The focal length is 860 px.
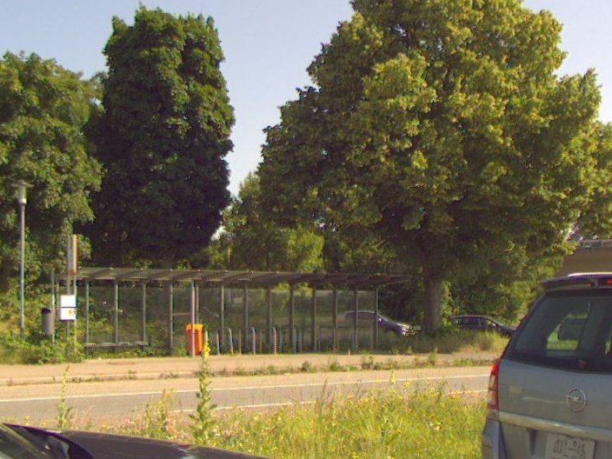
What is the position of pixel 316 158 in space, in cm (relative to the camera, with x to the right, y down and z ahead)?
(38, -257, 3283)

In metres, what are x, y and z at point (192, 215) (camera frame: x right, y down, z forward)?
(-4.84, -0.57, 36.12)

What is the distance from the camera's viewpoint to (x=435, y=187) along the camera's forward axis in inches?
1131

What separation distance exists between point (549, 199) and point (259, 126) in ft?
33.3

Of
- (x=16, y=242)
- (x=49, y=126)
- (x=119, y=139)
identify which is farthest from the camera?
(x=119, y=139)

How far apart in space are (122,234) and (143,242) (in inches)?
45.9

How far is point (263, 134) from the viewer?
31.5m

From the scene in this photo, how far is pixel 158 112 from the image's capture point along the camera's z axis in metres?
37.2

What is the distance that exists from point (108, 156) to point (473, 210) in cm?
1540

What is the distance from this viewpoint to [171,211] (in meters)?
33.0

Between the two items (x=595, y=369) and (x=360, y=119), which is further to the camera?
(x=360, y=119)

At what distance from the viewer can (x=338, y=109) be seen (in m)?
30.0

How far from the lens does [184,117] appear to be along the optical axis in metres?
32.8

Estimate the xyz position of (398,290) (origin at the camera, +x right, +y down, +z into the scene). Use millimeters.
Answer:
(6616, 4271, 61886)

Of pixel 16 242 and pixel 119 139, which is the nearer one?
pixel 16 242

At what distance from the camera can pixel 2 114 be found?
30.0m

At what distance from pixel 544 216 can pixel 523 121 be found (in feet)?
10.5

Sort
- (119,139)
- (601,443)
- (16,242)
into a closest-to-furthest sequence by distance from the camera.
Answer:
(601,443)
(16,242)
(119,139)

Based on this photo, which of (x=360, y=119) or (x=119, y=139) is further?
(x=119, y=139)

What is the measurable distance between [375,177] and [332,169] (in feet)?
5.10

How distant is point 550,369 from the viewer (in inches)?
184

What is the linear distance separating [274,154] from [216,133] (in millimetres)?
4396

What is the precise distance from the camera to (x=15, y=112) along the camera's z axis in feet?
97.8
